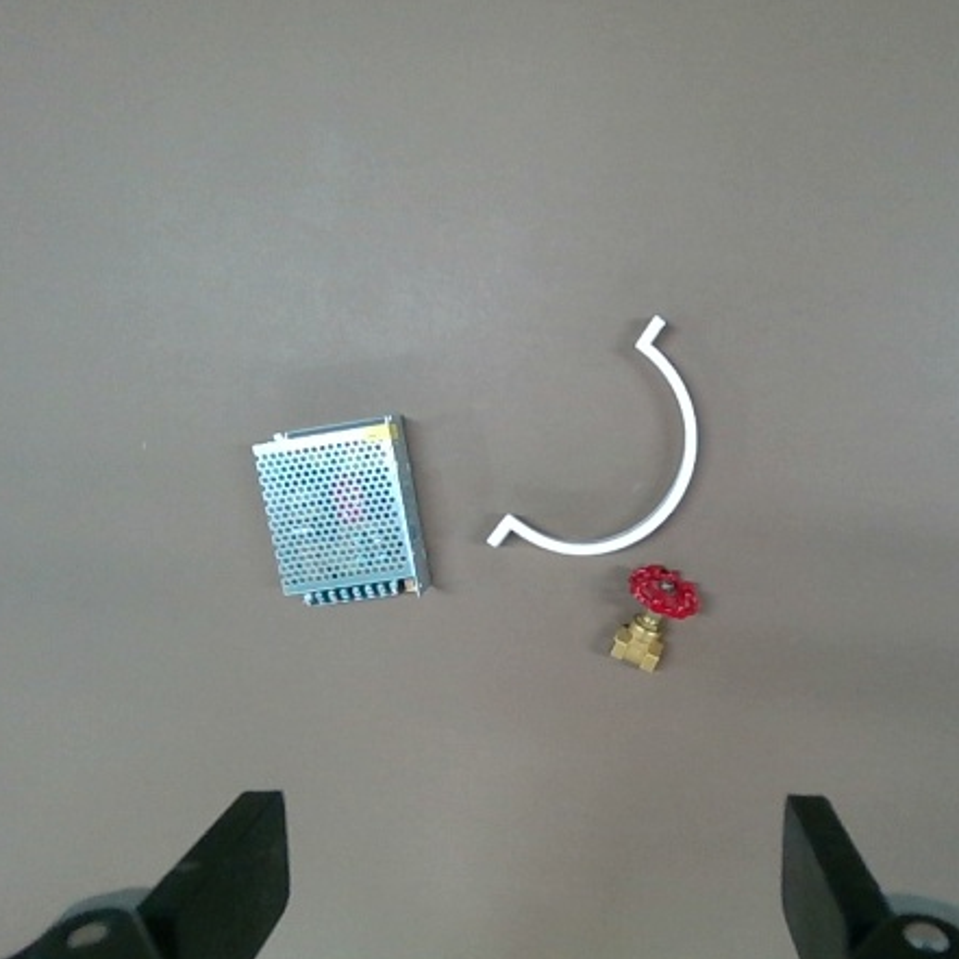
> Is the robot's tool lined up with the white curved clip, allowing 0.02 m of error?
No
> Does the TCP fall short of the white curved clip after 0.2 m along its heading?
Yes
